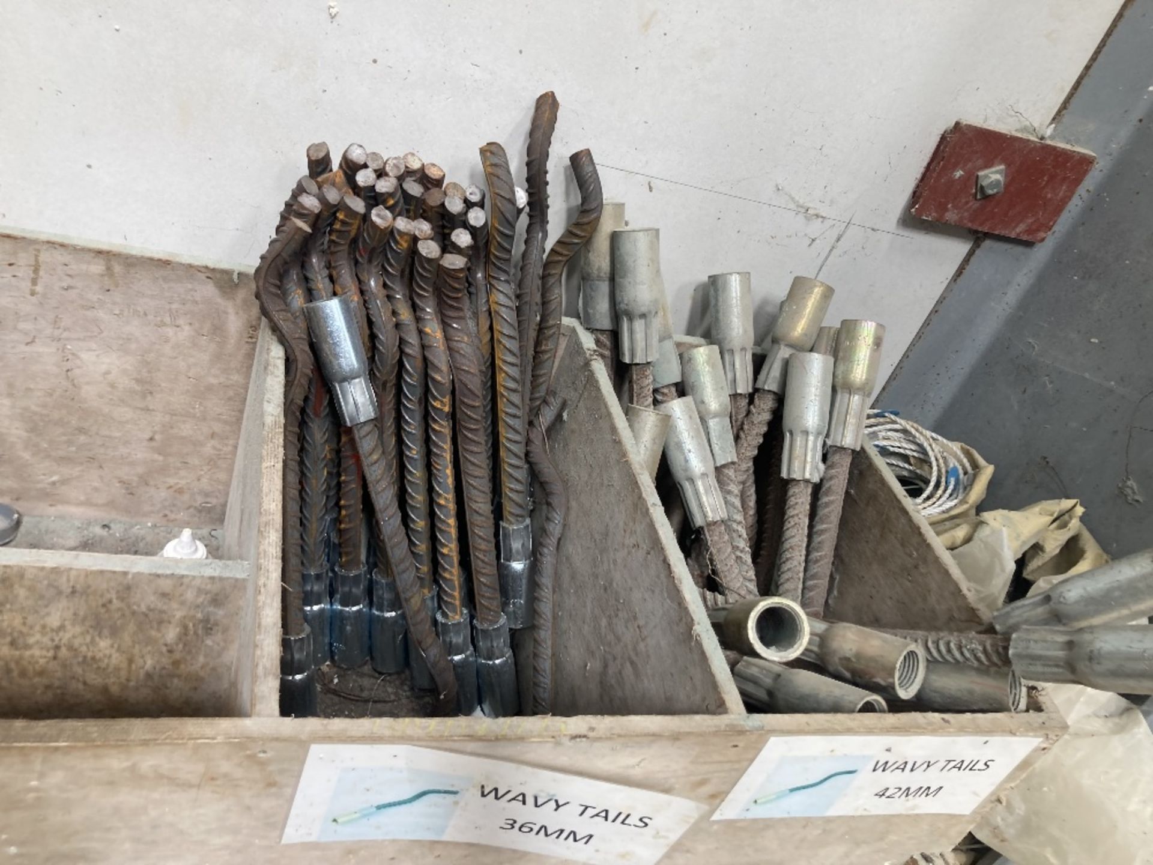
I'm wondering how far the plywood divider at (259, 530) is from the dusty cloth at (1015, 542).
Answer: Around 89.2 cm, point to point.
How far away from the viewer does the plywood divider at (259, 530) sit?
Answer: Looks like 87.8 cm.
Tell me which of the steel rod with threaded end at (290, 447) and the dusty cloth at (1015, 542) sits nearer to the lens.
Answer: I'd say the steel rod with threaded end.
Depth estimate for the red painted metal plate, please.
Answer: 131.5 cm.
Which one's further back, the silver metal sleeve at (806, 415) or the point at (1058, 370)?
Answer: the point at (1058, 370)
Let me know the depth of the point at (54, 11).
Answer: I'd estimate 100.8 cm.
